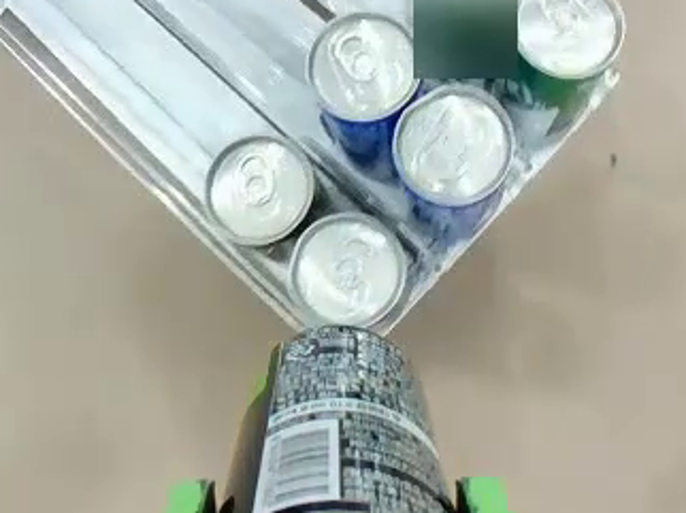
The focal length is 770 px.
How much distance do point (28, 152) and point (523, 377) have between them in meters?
0.360

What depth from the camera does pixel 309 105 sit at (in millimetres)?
473

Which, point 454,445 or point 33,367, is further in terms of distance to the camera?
point 33,367

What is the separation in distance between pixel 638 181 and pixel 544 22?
0.169 metres

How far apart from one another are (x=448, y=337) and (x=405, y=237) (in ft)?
0.214

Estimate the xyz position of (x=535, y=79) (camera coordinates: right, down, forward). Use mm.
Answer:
(88, -81, 336)

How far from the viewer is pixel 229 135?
1.563 ft

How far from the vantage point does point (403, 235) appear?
457 mm

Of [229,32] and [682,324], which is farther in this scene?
[229,32]

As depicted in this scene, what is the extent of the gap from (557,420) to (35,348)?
1.119 ft

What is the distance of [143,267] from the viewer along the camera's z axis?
0.481 metres

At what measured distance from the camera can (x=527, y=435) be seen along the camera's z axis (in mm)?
445

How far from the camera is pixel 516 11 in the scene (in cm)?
32.5

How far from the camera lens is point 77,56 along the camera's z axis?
495mm

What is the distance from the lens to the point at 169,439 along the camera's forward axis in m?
0.470

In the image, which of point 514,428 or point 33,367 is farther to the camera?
point 33,367

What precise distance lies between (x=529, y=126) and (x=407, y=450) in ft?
0.971

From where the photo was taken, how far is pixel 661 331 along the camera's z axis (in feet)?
1.448

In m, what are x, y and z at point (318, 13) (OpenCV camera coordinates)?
(-0.016, -0.157, 0.480)

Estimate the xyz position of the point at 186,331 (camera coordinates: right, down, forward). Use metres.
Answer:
(-0.099, 0.047, 0.474)

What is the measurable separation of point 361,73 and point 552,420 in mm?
243
